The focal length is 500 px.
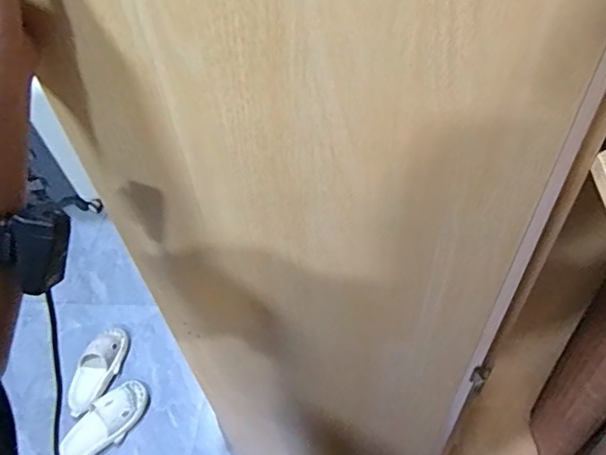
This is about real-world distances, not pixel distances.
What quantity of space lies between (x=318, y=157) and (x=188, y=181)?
125 millimetres

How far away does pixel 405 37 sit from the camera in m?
0.318

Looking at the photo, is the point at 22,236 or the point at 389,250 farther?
the point at 389,250

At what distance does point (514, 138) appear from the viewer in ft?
1.187

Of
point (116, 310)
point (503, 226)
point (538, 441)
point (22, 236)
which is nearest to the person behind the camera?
point (22, 236)

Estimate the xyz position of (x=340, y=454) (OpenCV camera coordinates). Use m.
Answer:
(0.080, 0.479, 1.052)

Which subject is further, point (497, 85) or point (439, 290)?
point (439, 290)

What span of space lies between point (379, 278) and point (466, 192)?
6.00 inches

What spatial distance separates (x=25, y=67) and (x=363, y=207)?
0.902 feet

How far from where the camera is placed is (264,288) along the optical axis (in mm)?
582

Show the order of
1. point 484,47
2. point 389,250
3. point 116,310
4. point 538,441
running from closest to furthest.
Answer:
point 484,47
point 389,250
point 538,441
point 116,310

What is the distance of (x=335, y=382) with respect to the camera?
30.27 inches

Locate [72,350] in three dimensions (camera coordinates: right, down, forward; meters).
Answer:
(-0.797, 0.425, 1.752)

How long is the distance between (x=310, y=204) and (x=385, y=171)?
81mm

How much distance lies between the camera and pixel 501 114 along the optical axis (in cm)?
34.8

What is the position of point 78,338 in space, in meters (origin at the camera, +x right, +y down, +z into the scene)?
(-0.780, 0.384, 1.762)

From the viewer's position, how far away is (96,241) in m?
1.902

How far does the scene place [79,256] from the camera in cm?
187.9

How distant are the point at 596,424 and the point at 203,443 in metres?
1.021

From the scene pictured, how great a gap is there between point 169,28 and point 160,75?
40 mm

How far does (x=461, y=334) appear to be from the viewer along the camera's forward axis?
58.5 centimetres

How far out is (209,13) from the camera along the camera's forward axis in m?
0.330

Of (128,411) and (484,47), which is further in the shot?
(128,411)
